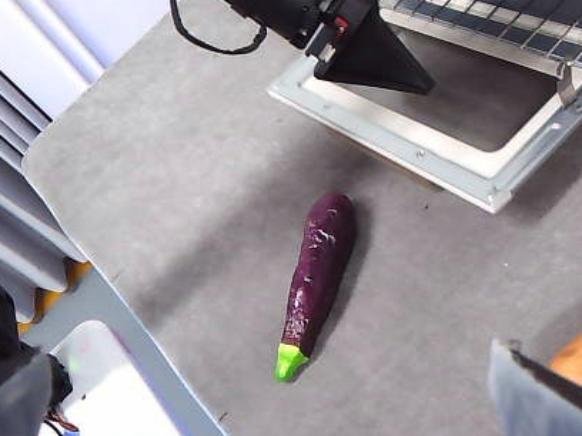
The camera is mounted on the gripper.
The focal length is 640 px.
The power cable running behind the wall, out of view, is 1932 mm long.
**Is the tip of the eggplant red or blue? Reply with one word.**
Green

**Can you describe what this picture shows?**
A long, dark vegetable with a bright tip lies on a grey tabletop. Near the top right is what looks like a small oven with its door open and a wire rack inside, and a black robotic gripper reaches in over the door. Pale folded material and a white object are visible to the left, beyond the table's edge.

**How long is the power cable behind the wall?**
1932 mm

**Does the eggplant @ (317, 262) lie beyond 1000 mm of the camera?**
Nope.

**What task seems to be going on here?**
Possibly putting a vegetable in an oven

